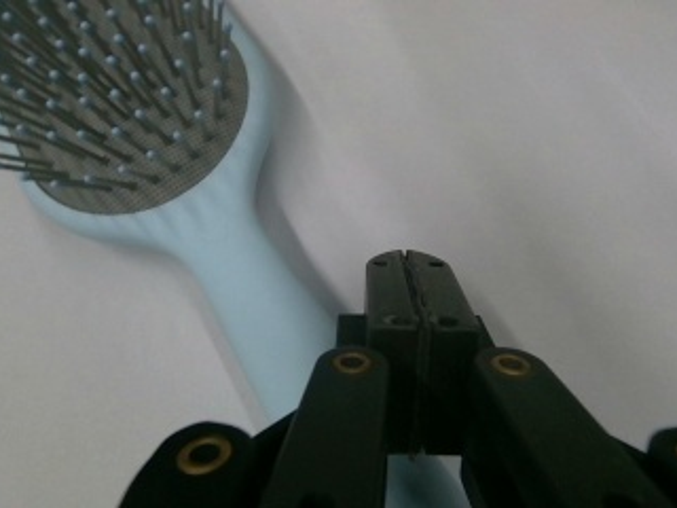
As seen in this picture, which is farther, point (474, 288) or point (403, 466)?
point (474, 288)

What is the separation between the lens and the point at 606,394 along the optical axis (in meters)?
0.114

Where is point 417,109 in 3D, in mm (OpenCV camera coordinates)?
(24, -44, 140)

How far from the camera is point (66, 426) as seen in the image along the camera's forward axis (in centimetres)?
12.0

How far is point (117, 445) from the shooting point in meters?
0.117

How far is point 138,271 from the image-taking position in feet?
0.426

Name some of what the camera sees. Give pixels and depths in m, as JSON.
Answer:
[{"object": "handle", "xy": [259, 307], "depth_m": 0.093}]

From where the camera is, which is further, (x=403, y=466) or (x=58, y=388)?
(x=58, y=388)

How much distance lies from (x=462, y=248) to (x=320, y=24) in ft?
0.285

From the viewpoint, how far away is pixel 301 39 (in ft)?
0.488

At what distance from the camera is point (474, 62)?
14.3 cm

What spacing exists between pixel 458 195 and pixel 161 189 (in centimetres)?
7.9

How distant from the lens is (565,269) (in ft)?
0.405

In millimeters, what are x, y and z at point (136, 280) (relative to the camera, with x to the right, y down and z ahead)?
(-56, 7, 129)

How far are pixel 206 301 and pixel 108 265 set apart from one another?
3.0 centimetres

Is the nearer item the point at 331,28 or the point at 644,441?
the point at 644,441

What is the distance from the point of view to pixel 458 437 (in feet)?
0.247
